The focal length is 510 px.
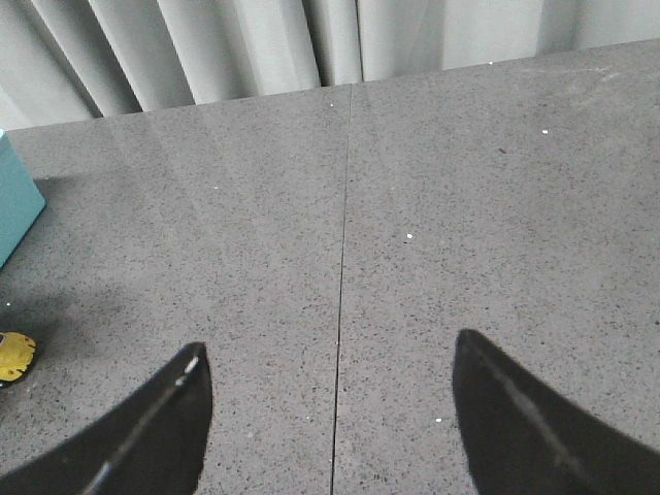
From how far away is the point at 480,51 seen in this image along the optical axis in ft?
2.240

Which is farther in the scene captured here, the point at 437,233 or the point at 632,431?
the point at 437,233

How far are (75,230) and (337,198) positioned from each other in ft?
0.982

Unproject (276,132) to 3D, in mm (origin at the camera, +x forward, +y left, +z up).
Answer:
(645, 63, 131)

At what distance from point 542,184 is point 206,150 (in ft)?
1.299

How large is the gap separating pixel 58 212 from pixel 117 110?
0.231 metres

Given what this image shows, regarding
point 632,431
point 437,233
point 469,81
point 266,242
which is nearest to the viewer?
point 632,431

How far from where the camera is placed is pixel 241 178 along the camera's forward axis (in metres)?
0.590

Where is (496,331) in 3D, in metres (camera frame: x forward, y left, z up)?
(0.392, -0.130, -0.074)

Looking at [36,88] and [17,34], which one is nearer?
[17,34]

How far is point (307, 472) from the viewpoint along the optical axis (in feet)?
1.129

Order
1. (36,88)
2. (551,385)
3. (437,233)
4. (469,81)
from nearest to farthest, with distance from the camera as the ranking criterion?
(551,385) → (437,233) → (469,81) → (36,88)

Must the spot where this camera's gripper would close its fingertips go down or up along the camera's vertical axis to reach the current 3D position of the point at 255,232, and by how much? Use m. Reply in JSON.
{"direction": "up", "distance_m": 0.035}

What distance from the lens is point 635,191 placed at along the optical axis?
0.467 meters

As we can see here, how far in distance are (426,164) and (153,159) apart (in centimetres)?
34.6

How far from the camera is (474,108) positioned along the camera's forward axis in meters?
0.603

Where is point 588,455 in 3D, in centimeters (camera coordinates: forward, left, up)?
(6.7, -3.4, -2.9)

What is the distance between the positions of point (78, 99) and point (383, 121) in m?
0.464

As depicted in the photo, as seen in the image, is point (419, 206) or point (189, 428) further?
point (419, 206)

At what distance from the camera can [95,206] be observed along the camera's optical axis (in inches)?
23.72

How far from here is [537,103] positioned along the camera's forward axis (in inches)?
23.11

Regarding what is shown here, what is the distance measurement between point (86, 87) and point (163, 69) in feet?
0.374

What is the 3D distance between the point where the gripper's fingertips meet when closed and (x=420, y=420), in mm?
265

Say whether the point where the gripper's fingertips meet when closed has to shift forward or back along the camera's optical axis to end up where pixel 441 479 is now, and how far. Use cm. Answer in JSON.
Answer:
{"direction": "forward", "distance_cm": 21.0}

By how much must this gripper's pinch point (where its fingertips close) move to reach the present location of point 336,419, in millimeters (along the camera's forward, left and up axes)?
(249, -4, -100)

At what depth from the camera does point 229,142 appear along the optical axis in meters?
0.647

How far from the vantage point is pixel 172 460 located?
88 millimetres
